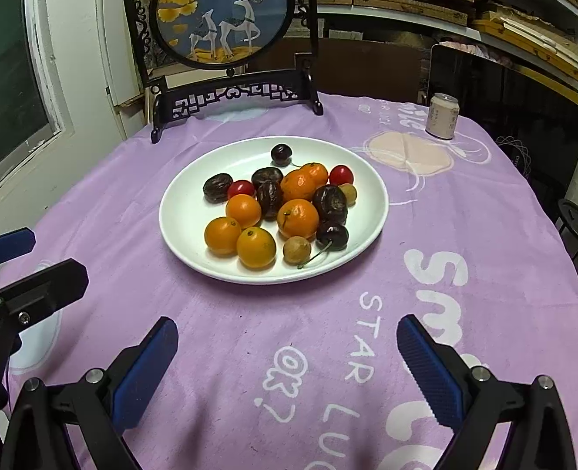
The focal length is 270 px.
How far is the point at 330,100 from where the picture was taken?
61.6 cm

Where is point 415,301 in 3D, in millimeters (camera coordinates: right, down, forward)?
(115, 60, 218)

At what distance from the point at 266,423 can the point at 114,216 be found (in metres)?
0.332

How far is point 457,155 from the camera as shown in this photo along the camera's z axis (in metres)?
0.406

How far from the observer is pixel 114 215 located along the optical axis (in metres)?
0.326

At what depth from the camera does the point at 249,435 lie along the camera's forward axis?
147 millimetres

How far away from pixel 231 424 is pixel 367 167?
305mm

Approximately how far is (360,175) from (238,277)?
20.4 centimetres

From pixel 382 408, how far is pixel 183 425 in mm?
147

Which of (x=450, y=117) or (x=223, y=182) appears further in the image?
(x=450, y=117)

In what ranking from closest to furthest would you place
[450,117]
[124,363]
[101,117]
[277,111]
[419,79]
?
[124,363] < [450,117] < [277,111] < [419,79] < [101,117]

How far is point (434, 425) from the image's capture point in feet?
0.450

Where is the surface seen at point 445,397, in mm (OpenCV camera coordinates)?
(49, 51, 62)

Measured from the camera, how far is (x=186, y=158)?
16.62 inches

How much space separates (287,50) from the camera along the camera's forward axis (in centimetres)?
103.2

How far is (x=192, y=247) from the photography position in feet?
0.853

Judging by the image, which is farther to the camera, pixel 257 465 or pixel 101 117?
pixel 101 117

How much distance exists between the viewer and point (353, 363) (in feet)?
0.605

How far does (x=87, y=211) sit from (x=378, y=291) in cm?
43.0

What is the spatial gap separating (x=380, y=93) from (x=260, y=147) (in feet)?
3.169

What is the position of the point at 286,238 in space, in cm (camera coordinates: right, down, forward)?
(-0.2, 0.4, 27.4)

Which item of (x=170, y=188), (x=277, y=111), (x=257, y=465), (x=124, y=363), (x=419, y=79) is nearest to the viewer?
(x=124, y=363)
